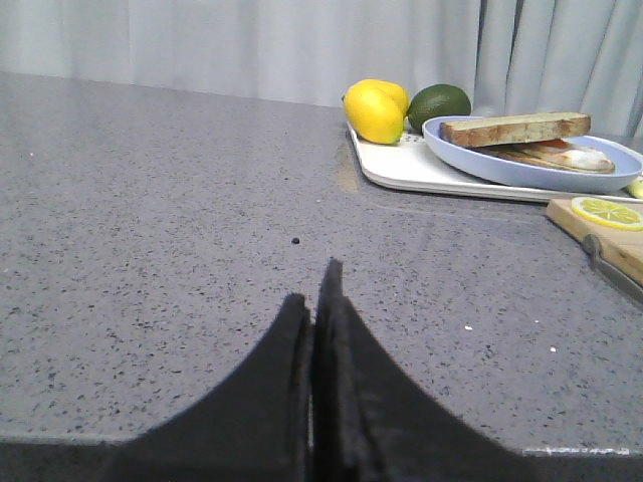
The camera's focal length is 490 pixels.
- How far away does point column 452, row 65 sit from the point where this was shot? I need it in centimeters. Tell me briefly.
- The camera is separated from point column 452, row 65 by 76.1 cm.
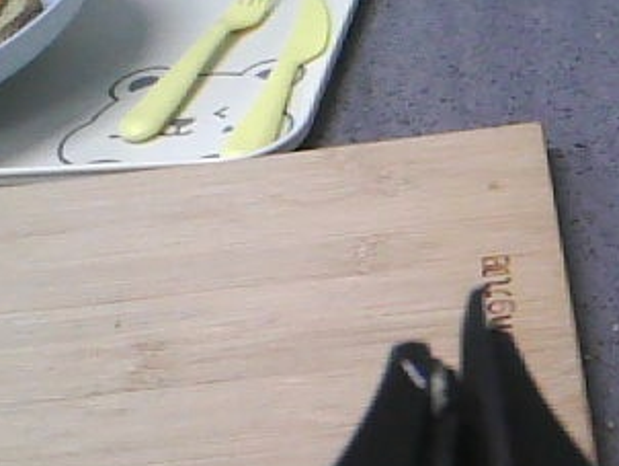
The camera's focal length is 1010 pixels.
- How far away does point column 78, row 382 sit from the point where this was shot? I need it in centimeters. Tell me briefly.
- The camera is separated from point column 78, row 382 by 35.1 cm.
